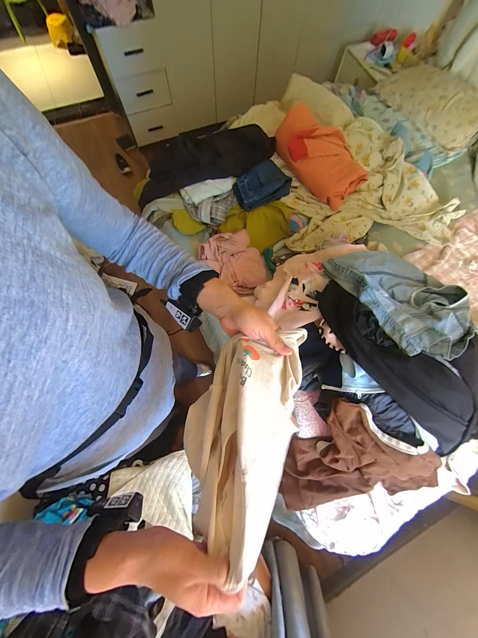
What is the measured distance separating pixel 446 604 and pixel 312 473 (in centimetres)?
78.2

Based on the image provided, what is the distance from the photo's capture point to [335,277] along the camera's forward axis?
0.683 meters

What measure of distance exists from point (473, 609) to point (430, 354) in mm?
994

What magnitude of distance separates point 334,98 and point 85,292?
4.486 feet

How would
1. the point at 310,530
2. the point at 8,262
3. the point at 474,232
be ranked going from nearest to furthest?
the point at 8,262 < the point at 310,530 < the point at 474,232

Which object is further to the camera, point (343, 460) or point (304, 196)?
point (304, 196)

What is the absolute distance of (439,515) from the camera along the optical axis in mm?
1150

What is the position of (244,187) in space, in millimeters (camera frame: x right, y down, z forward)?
(22, -560, 994)

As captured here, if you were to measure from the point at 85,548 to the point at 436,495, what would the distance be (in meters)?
0.999

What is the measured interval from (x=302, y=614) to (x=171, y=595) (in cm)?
93.5

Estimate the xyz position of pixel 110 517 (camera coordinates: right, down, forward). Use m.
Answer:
(-0.171, 0.264, 0.310)

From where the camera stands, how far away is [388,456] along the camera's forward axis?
579mm

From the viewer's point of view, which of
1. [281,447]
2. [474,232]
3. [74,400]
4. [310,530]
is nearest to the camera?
[74,400]

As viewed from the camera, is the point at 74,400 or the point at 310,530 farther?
the point at 310,530

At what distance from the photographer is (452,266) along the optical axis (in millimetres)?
1057

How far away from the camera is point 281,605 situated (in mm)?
801

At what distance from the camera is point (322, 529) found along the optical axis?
2.354ft

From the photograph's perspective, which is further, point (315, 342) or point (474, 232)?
point (474, 232)

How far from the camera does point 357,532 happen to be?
2.340 feet

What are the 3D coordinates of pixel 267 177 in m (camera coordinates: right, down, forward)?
(0.120, -0.606, 0.998)

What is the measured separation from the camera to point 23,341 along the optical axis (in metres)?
0.189

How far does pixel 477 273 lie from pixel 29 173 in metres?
1.528

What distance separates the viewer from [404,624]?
2.775 feet
